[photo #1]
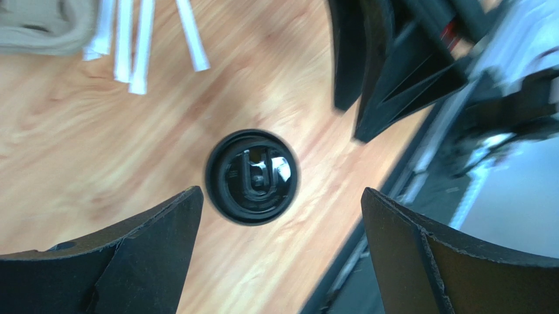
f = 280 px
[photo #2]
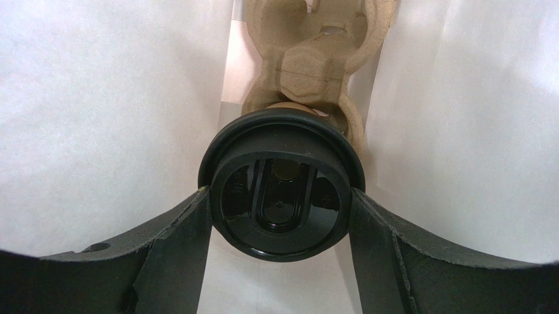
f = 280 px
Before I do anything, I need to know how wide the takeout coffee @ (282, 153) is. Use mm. 76 millimeters.
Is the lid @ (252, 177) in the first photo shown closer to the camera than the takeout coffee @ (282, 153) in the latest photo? No.
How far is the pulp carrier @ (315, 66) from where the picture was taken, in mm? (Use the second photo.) 188 millimeters.
